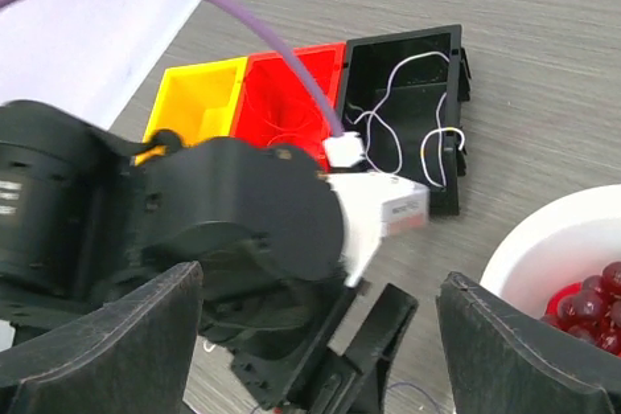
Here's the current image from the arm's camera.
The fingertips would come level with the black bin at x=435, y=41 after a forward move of 38.3 centimeters.
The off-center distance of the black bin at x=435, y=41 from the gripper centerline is 10.9 centimeters to the right.
